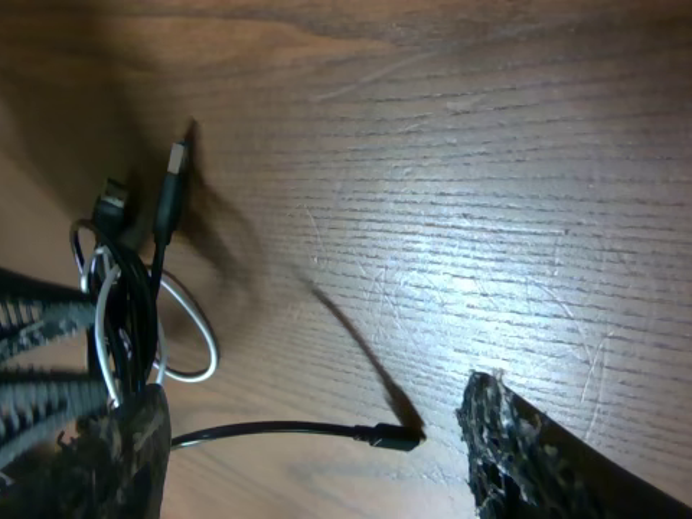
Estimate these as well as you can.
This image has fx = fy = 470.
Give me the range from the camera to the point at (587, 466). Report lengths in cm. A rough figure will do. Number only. 6
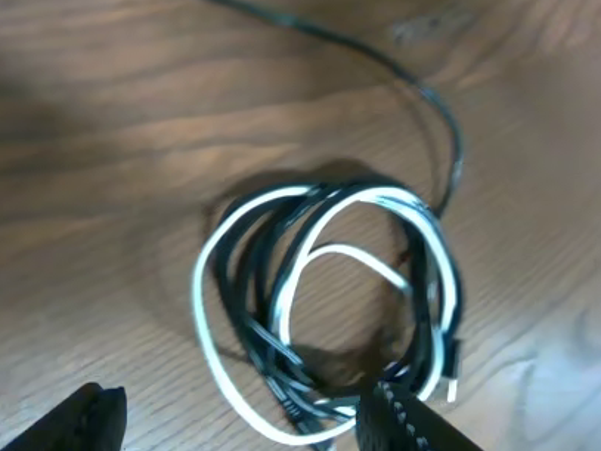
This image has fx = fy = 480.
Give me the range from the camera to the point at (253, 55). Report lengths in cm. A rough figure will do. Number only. 24
